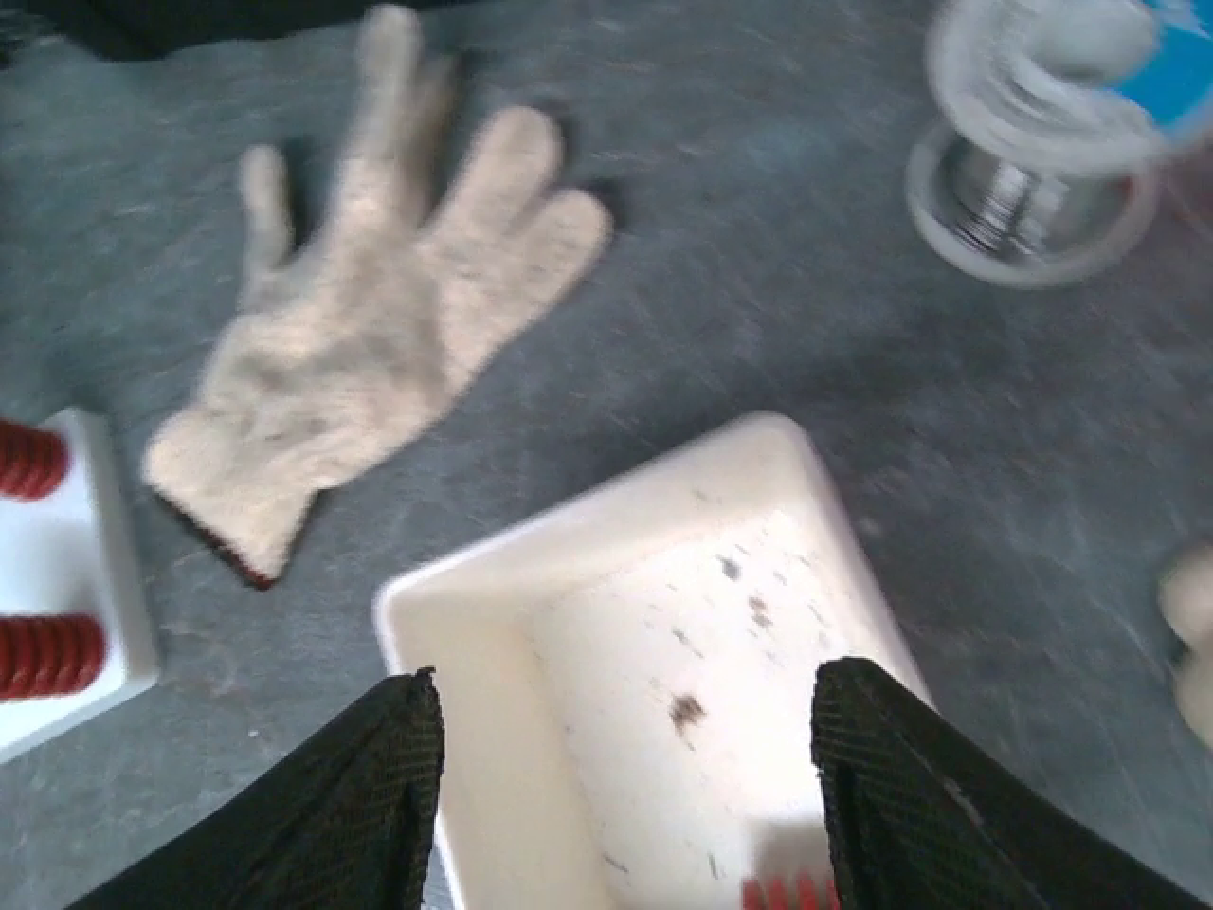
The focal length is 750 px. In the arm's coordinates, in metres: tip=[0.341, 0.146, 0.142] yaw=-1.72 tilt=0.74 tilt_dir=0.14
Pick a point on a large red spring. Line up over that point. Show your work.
Large red spring: pixel (52, 655)
Spot straight below the gripper: (720, 675)
Error right in the image ≈ -0.226 m
Error up in the image ≈ 0.004 m
Image right, in the arm's axes = (cos(yaw), sin(yaw)) = (cos(-1.72), sin(-1.72)) = (-0.149, -0.989)
Image up, in the arm's axes = (-sin(yaw), cos(yaw)) = (0.989, -0.149)
Move = error right × image right + error up × image up = -0.226 × (-0.149, -0.989) + 0.004 × (0.989, -0.149) = (0.038, 0.223) m
Target = tip + move = (0.341, 0.146) + (0.038, 0.223) = (0.379, 0.369) m
Distance to move = √(0.038² + 0.223²) = 0.226 m
Already lined up (within 0.02 m)? 0.226 ≥ 0.02, so no
